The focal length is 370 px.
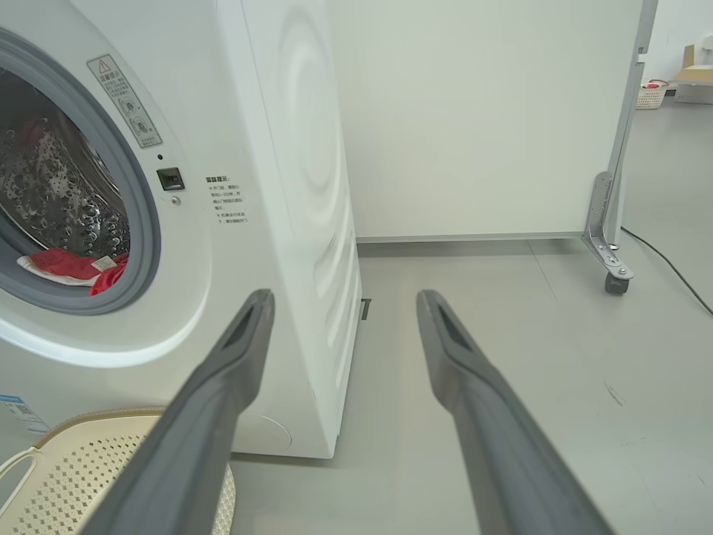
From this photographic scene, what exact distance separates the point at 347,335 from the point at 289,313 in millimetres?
291

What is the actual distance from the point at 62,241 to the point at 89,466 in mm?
328

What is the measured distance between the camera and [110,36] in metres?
0.26

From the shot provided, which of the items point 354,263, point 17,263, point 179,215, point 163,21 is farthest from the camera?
point 354,263

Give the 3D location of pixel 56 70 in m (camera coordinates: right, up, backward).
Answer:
(-0.254, 0.167, -0.293)

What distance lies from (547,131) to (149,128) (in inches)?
29.96

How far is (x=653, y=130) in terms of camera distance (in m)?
1.82

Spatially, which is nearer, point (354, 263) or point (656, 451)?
point (656, 451)

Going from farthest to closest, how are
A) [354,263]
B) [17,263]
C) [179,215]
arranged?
[354,263]
[17,263]
[179,215]

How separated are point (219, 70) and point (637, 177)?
1512 mm

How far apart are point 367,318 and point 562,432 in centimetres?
41.3

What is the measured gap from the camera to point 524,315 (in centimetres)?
75.3

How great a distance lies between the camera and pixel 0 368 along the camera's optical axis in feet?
1.56

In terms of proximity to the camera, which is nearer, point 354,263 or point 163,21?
point 163,21

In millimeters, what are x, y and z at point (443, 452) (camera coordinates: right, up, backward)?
(124, -264, -509)

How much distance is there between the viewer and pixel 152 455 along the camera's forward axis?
0.06m

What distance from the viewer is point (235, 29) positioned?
0.27 metres

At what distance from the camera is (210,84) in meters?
0.27

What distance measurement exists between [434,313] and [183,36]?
0.914 ft

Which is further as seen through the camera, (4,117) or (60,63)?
(4,117)

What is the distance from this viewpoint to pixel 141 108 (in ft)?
0.97

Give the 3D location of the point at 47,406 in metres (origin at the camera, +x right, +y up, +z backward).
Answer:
(-0.480, -0.215, -0.508)

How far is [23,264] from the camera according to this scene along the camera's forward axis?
1.412ft
